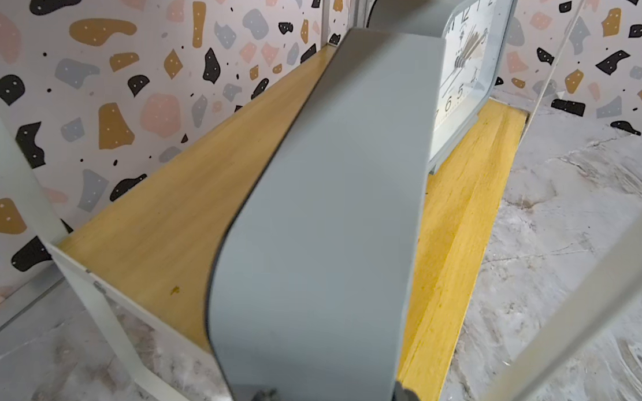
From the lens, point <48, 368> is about 32 cm away.
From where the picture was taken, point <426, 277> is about 20 cm away.
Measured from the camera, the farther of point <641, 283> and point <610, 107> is point <610, 107>.
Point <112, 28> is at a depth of 37 cm.
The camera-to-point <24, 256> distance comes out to 38 cm.
